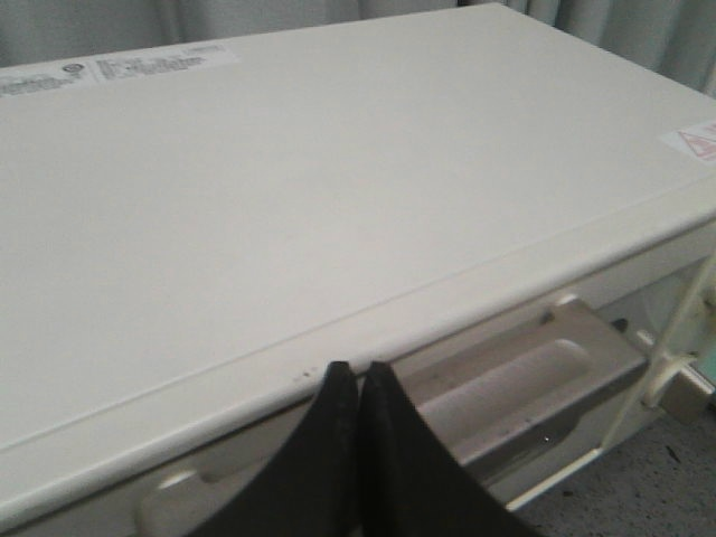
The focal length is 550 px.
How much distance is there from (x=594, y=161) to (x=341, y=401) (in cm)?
14.9

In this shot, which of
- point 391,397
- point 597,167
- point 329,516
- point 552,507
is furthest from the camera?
point 552,507

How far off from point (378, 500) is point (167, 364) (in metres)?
0.07

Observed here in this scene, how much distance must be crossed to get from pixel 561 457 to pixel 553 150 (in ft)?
0.51

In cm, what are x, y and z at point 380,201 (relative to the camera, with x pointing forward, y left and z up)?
(17.4, -0.7, 1.4)

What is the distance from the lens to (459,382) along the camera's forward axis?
5.44 inches

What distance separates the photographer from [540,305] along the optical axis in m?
0.16

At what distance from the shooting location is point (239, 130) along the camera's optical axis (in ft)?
0.67

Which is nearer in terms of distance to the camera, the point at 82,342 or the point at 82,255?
the point at 82,342

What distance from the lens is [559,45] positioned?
0.944 feet

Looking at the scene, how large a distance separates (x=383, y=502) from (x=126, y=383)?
2.75 inches

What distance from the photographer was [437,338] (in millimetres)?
137

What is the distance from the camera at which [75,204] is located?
0.16m

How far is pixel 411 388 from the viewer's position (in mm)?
137

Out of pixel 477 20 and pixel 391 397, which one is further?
pixel 477 20

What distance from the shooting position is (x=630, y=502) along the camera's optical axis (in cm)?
31.1

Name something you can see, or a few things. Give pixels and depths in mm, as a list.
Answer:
- door handle [515,375]: 141 mm

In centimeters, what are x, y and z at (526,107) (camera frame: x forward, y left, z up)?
(23.1, -7.0, 5.8)
